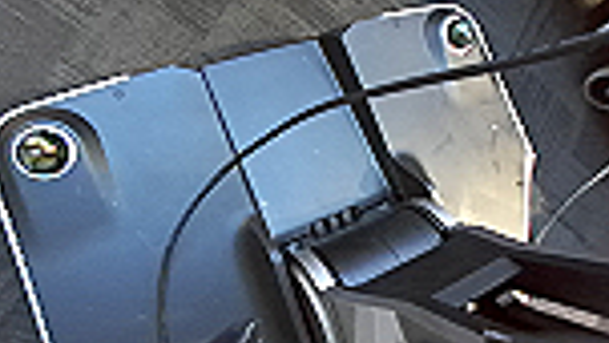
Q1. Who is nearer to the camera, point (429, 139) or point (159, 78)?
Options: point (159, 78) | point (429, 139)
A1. point (159, 78)

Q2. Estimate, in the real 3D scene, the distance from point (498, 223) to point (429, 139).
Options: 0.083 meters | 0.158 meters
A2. 0.158 meters

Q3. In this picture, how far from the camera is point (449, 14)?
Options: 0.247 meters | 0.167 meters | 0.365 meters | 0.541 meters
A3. 0.541 meters

